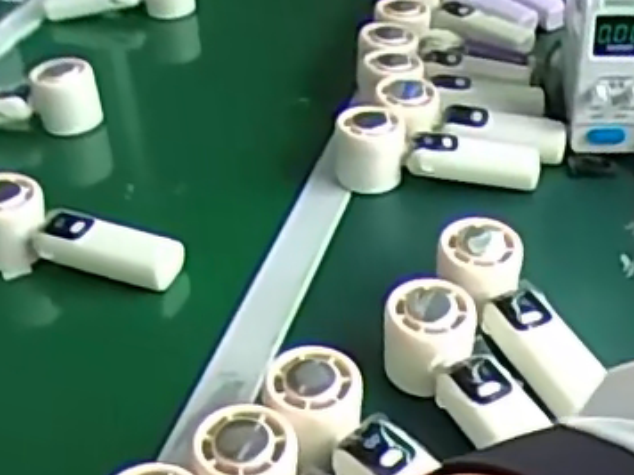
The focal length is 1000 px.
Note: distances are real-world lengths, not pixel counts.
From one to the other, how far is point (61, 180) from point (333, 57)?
0.33 metres

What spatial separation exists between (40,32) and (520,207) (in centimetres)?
65.9

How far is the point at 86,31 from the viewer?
1.22 metres

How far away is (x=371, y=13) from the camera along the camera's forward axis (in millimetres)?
1001

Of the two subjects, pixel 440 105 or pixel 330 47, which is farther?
pixel 330 47

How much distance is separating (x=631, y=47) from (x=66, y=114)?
1.670ft

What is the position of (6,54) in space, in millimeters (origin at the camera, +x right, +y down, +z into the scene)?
(-345, -204, 1136)

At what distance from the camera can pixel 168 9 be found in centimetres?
118.5

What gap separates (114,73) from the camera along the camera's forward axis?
1273mm

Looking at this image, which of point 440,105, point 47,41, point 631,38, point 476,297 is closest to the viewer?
point 476,297

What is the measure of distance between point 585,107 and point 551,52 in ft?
0.69

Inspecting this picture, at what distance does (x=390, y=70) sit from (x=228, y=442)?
45.1 centimetres

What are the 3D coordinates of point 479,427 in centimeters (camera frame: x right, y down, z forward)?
(9.4, 11.0, 57.1)

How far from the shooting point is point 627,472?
0.22 meters

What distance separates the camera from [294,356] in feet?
1.91

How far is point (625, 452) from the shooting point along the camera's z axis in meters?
0.22

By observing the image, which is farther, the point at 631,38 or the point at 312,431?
the point at 631,38

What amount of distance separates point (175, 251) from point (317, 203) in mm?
144

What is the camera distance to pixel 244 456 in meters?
0.52

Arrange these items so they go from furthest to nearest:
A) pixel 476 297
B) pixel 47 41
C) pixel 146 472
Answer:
pixel 47 41, pixel 476 297, pixel 146 472

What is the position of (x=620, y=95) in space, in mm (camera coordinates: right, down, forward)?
(248, -117, 808)

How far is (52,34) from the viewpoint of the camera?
1.19m

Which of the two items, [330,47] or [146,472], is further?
[330,47]
